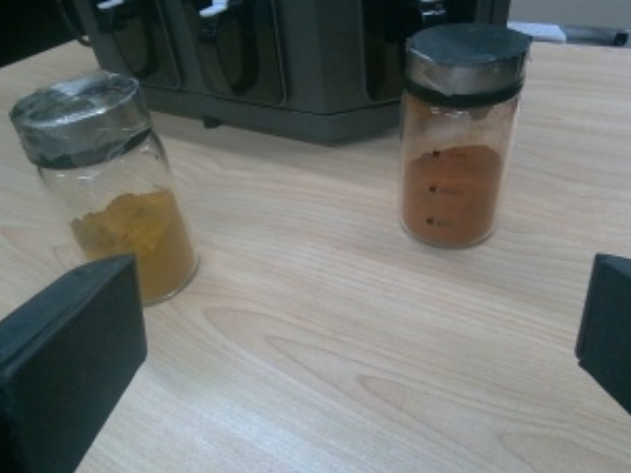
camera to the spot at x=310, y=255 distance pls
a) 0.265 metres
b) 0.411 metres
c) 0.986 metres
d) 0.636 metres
a) 0.265 metres
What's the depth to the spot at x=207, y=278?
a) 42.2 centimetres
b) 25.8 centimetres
b) 25.8 centimetres
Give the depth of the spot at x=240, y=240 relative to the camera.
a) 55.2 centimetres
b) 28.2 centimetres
b) 28.2 centimetres
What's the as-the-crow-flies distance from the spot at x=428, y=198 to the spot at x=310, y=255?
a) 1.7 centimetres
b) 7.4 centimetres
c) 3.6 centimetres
b) 7.4 centimetres
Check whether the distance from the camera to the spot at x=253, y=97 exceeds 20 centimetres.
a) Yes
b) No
a) Yes
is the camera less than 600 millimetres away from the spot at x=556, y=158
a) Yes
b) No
a) Yes
